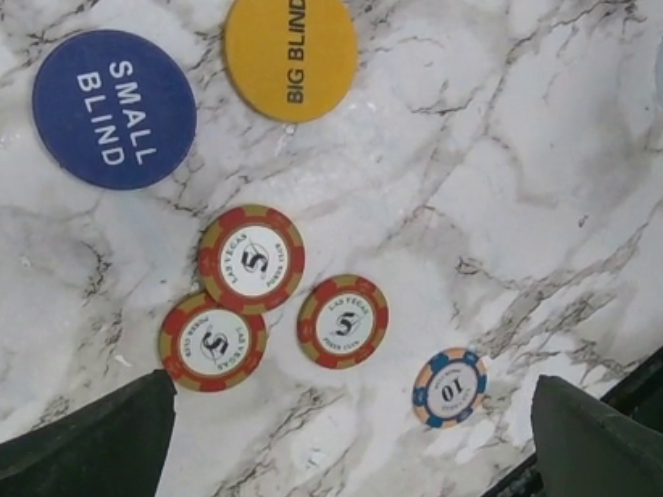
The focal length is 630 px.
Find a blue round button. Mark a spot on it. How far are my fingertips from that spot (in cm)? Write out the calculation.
Where the fingertips would meet: at (351, 392), depth ≈ 14.9 cm
Blue round button: at (113, 102), depth ≈ 19.4 cm
Ahead = object depth − fingertip depth = 19.4 − 14.9 = 4.5 cm
Right of the fingertips ≈ -7.6 cm
Down from the fingertips ≈ -8.4 cm
Straight-line distance = √(ahead² + right² + down²) = √(4.5² + (-7.6)² + (-8.4)²) = 12.2 cm
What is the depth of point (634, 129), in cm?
30.7
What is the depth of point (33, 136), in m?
0.188
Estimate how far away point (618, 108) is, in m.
0.297
